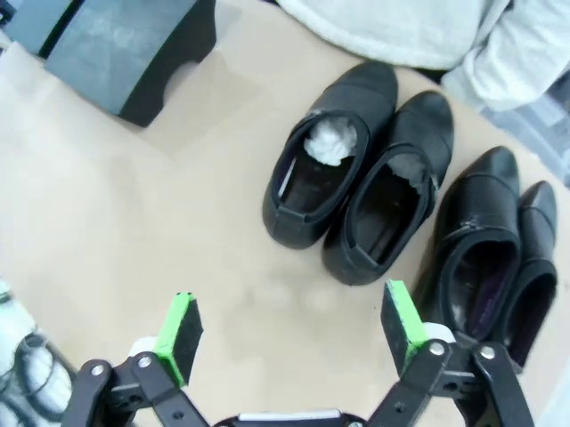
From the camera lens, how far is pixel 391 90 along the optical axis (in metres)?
0.351

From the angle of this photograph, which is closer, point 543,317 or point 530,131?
point 543,317

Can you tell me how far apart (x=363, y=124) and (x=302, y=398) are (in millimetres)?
288

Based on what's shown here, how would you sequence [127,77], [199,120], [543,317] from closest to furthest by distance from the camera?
[543,317] < [127,77] < [199,120]

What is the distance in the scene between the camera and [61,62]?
345 millimetres

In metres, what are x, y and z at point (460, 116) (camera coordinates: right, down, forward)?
(0.241, -0.145, 0.383)

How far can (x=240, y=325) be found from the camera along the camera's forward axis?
334 millimetres

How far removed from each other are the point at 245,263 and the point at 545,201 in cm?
38.7

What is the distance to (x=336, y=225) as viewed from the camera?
11.63 inches

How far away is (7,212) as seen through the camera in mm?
367

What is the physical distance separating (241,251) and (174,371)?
0.842 ft

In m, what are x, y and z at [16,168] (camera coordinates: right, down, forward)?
(-0.428, -0.084, 0.381)

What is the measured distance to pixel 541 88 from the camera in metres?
0.316

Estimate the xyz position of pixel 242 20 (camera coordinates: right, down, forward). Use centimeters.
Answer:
(-6.5, -30.2, 41.9)

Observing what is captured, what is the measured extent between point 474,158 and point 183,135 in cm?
37.6

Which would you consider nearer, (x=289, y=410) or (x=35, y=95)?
(x=289, y=410)

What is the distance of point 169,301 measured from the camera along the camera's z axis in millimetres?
340

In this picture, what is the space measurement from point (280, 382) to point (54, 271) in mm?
320

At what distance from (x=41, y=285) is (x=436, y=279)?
479mm

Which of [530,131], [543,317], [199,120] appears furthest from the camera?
[530,131]

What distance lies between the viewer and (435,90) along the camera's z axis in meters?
0.361

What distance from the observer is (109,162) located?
0.376m
